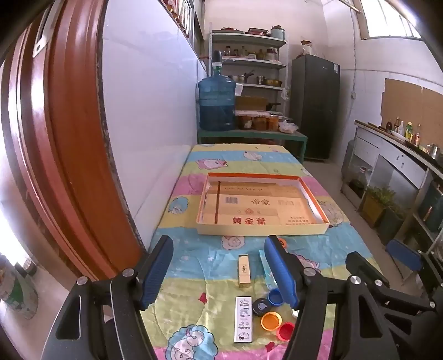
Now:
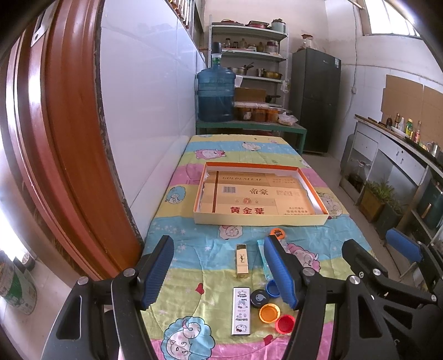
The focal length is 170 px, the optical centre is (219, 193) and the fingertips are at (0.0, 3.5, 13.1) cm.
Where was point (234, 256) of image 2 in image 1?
[237, 266]
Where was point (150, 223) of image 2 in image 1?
[153, 234]
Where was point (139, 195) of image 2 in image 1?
[142, 206]
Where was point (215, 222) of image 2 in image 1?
[217, 233]
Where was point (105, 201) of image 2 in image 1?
[110, 213]
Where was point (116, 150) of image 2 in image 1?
[120, 163]
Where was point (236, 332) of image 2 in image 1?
[238, 340]
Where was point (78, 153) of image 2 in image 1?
[83, 165]
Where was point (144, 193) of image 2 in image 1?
[147, 204]
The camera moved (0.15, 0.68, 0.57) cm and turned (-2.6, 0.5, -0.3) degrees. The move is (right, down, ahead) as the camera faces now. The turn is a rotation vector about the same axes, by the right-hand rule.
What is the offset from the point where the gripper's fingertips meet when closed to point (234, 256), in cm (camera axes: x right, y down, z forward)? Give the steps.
Same point in image 1: (237, 266)
Lens distortion: small
Corrected for the turn = (237, 266) rotated by (2.6, -0.5, 0.3) degrees = (235, 257)
Parallax in x = 235 - 234 = 1 px, too small to triangulate
Depth by eye ≈ 28.5 cm
Right of the camera ≈ 2.7 cm
Down from the camera ≈ 11.1 cm
Offset = (right, down, depth) - fingertips = (2.7, 11.1, 28.5) - (0.0, 3.5, 13.1) = (2.7, 7.6, 15.4) cm
Would closing now pinch that exact spot? no
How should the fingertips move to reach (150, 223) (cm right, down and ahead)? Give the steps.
Same point in image 1: (153, 234)
Lens distortion: small
Corrected for the turn = (153, 234) rotated by (2.6, -0.5, 0.3) degrees = (152, 226)
Parallax in y = 226 - 223 = 3 px, too small to triangulate
Depth by eye ≈ 35.0 cm
Right of the camera ≈ -15.2 cm
Down from the camera ≈ 6.7 cm
Offset = (right, down, depth) - fingertips = (-15.2, 6.7, 35.0) - (0.0, 3.5, 13.1) = (-15.2, 3.2, 21.9) cm
Would closing now pinch that exact spot? no
